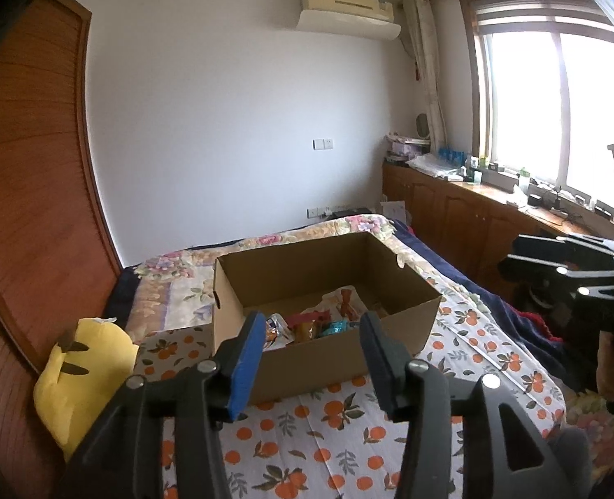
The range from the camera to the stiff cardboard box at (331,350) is 28 cm.
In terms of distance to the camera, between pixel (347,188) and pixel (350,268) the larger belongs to pixel (347,188).
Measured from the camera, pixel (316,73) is 168 cm away.
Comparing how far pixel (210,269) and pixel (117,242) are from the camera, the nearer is pixel (210,269).
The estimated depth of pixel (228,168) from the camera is 184 cm.
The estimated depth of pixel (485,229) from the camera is 126 cm.
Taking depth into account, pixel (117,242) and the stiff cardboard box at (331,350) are 224 cm apart.
